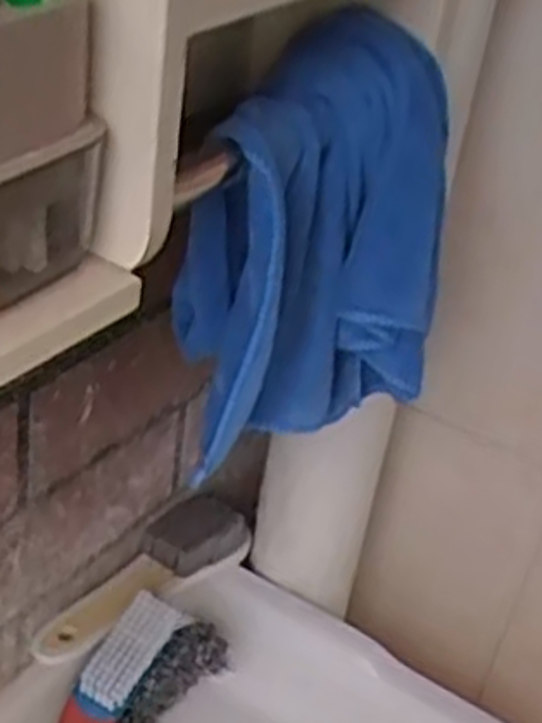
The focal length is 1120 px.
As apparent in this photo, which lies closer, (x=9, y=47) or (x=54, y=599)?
(x=9, y=47)

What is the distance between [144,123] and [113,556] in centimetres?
38.7

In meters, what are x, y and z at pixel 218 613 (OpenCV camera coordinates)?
(-0.034, 0.165, 0.719)

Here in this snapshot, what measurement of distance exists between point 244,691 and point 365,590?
186 millimetres

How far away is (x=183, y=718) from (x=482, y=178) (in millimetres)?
376

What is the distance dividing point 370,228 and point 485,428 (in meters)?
0.283

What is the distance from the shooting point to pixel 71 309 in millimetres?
386

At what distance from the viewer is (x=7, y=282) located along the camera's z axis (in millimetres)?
379

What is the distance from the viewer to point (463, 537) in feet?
2.635

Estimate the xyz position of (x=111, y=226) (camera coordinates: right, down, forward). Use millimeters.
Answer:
(-58, -48, 406)

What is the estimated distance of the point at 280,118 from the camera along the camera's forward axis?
48.0cm

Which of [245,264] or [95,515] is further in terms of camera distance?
[95,515]

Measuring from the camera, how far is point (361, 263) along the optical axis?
1.720ft

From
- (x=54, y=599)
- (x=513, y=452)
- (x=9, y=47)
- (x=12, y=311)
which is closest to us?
(x=9, y=47)

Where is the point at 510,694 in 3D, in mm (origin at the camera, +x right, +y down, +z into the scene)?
(175, 244, 813)

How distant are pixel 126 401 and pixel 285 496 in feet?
0.503

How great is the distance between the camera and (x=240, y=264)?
0.502m

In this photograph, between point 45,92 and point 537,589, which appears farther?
point 537,589

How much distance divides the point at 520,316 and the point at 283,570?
0.232 meters

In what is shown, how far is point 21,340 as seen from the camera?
0.360m

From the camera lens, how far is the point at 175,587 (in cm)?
71.5

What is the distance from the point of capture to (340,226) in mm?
525

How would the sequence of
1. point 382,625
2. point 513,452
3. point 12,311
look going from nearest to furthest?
1. point 12,311
2. point 513,452
3. point 382,625
